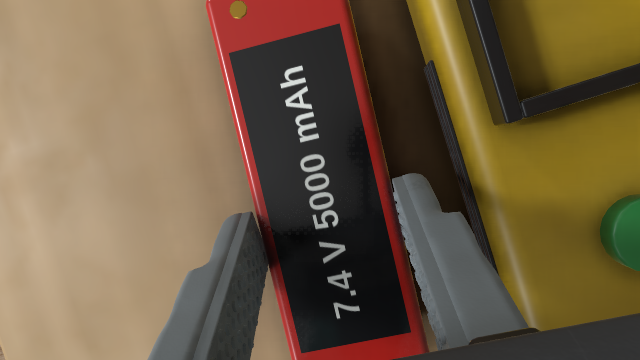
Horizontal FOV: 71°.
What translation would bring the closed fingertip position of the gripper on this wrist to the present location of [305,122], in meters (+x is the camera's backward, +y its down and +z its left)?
(0.006, -0.032, 0.007)

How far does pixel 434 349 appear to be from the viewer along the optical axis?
177mm

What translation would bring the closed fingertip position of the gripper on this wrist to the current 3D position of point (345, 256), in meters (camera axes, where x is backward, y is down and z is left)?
(0.005, 0.012, -0.006)

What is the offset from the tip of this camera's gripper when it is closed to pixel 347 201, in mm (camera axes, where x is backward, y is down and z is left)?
(6, -6, -6)

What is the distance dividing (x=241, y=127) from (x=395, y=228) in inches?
2.35

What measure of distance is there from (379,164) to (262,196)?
0.04 m

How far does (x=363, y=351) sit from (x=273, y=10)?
114mm

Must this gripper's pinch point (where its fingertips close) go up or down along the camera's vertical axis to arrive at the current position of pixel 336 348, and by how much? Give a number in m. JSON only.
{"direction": "down", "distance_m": 0.042}

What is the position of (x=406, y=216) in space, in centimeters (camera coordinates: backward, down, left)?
(-12.2, 1.0, -2.3)

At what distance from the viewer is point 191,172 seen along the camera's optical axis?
18.2 cm

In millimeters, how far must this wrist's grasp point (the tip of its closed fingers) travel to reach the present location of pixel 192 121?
70

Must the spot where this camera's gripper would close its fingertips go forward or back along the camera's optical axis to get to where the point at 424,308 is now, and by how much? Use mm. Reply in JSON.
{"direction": "forward", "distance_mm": 24}

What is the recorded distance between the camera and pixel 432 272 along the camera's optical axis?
98 mm

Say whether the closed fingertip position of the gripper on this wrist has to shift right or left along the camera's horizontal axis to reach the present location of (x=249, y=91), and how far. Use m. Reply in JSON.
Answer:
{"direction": "left", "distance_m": 0.026}

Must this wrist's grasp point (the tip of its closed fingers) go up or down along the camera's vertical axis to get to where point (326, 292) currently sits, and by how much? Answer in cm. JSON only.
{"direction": "down", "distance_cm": 2.4}

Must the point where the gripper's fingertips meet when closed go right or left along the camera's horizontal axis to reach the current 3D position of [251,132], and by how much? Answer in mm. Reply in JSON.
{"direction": "left", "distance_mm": 25}

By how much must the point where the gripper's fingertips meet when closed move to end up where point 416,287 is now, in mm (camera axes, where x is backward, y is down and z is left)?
(-24, 28, -35)

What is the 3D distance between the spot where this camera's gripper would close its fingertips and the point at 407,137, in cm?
4.7

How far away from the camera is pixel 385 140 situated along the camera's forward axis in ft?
0.57

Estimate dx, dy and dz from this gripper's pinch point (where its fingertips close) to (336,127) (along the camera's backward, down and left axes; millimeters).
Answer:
(7, -30, -3)
